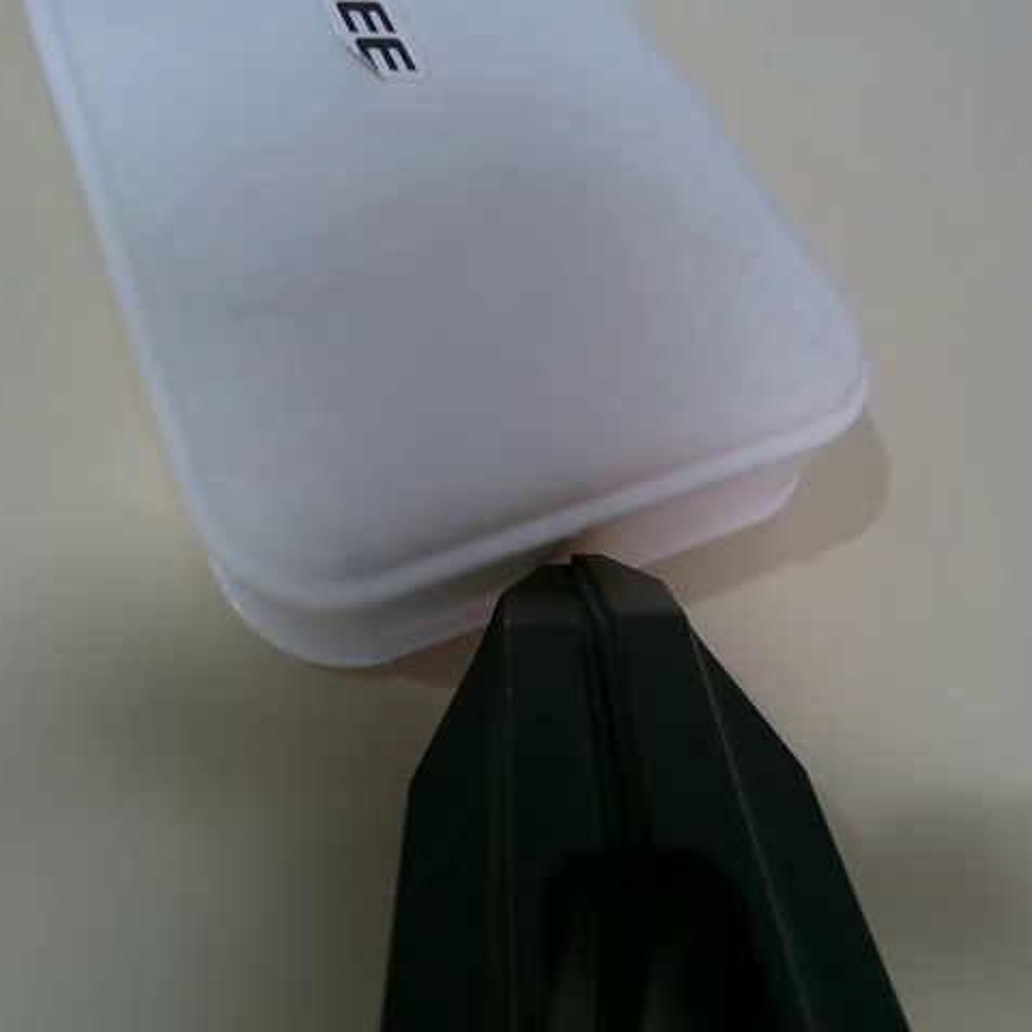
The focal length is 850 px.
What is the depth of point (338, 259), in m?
0.093
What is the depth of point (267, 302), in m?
0.090
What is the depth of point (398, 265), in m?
0.094
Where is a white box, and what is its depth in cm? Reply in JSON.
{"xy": [456, 278], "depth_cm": 9.5}
